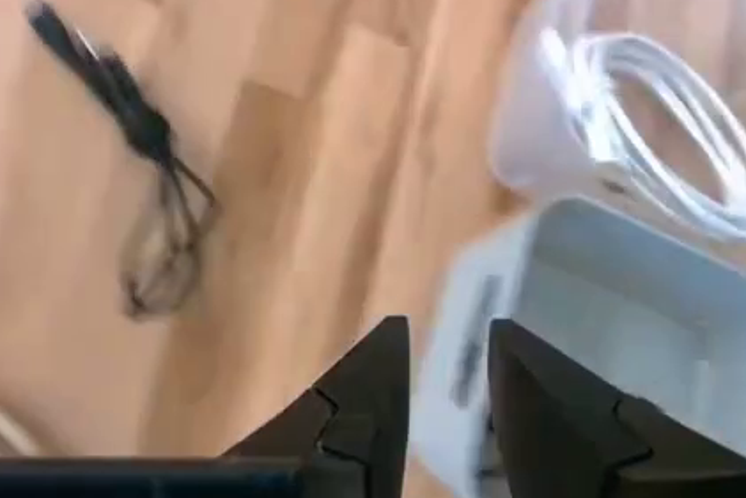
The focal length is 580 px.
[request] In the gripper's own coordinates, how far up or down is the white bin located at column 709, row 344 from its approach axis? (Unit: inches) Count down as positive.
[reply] 4.5
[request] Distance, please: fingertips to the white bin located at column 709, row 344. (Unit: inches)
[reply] 11.7
